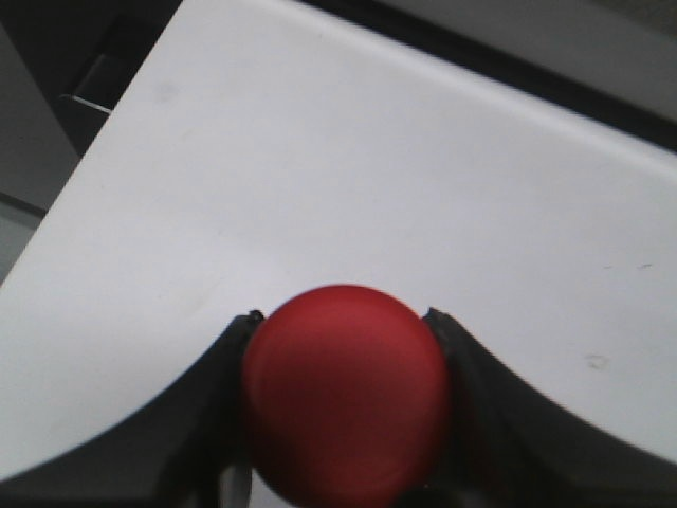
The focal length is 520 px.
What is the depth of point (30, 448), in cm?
17.4
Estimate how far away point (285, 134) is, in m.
0.229
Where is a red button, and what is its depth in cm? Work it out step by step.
Location: (346, 380)
Opposite edges: (243, 396), (449, 396)
Span in the image = 449 - 243 = 206 px
Real span ~ 3.7 cm
Distance from the camera = focal length * real span / span in the image = 520 * 3.7 / 206 = 9.3 cm
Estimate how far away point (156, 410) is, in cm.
7.9
